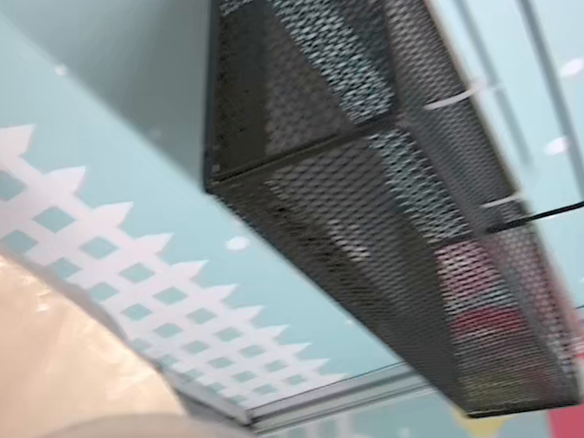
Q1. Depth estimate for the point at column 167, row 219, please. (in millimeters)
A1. 539 millimeters.

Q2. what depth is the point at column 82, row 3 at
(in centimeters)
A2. 35.0 centimeters.

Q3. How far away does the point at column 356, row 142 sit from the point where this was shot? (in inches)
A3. 8.7 inches.

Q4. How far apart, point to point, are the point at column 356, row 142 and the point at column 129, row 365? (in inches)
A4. 5.0 inches.

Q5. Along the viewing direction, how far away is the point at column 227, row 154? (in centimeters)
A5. 24.6 centimeters.

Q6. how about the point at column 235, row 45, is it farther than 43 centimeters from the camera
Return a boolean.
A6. False

